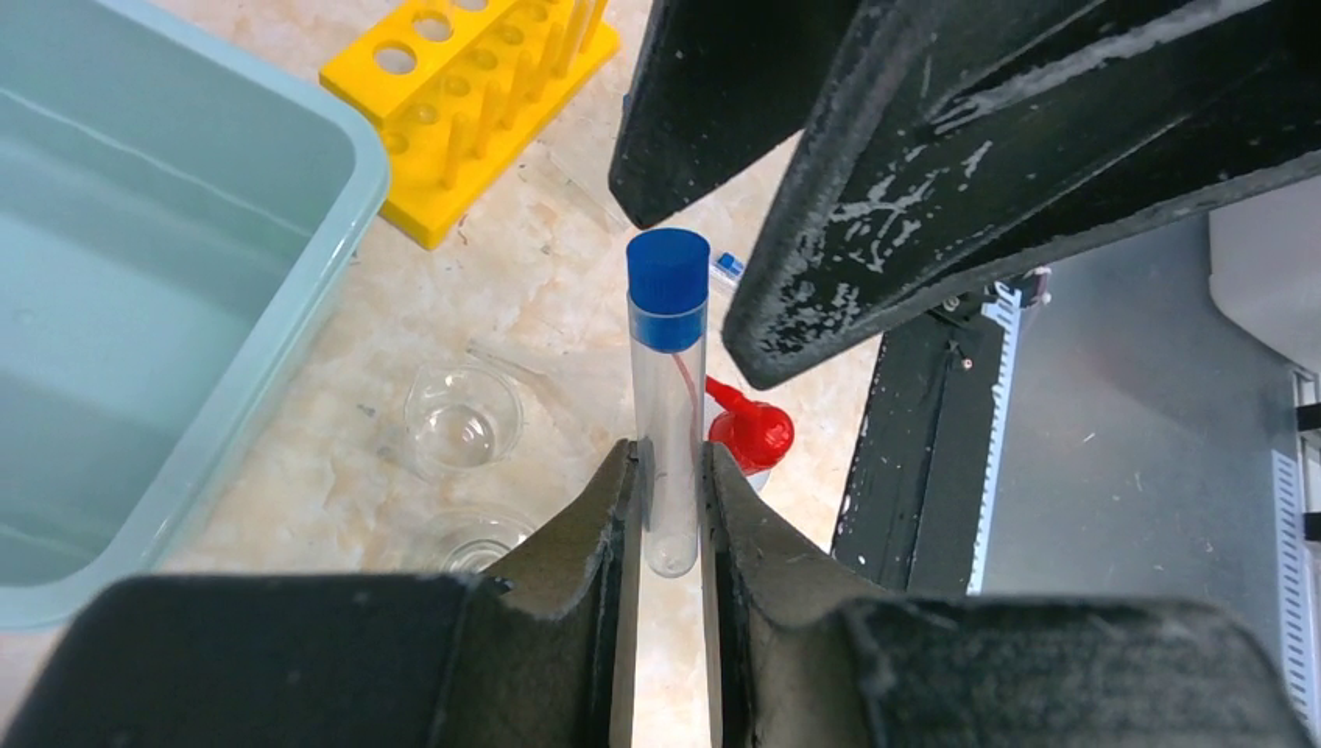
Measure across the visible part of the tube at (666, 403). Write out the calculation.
True size ≈ 1.2 cm
Edge pixels: (634, 403), (701, 403)
Size in pixels = 701 − 634 = 67 px
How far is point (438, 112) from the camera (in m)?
0.408
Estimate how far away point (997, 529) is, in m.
0.523
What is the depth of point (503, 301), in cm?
43.2
